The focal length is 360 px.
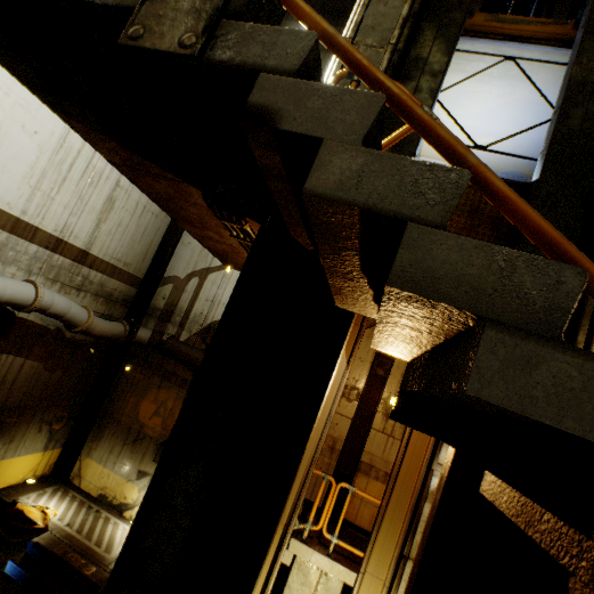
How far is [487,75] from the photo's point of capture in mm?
5404

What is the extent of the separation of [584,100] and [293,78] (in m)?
4.09

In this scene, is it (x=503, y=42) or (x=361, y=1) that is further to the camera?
(x=503, y=42)

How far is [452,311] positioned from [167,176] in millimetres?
3559

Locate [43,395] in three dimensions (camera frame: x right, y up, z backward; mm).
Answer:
(-6558, -2532, -9165)

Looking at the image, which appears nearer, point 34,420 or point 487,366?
point 487,366

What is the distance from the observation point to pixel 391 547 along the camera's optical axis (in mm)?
6473

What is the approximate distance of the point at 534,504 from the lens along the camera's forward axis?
2.02 metres

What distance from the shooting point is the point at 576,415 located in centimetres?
106

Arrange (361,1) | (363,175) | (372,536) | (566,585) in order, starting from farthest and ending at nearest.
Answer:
(372,536), (361,1), (566,585), (363,175)

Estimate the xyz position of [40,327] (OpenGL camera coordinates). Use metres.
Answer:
(-6.12, -0.73, -8.41)

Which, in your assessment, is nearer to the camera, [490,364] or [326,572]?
[490,364]

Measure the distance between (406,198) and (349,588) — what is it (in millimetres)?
10359

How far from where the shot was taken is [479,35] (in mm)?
4894

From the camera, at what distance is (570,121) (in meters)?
3.94

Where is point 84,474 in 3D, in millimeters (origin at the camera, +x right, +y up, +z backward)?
(-6173, -5157, -10379)

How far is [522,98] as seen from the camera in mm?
5561

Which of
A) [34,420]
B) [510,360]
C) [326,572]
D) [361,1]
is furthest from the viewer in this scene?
[34,420]

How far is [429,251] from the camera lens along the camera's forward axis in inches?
48.5

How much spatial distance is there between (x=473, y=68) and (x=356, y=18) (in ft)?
7.10

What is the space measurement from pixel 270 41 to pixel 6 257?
8025mm

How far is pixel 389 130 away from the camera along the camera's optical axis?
4.27 metres

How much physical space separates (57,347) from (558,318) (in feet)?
34.8
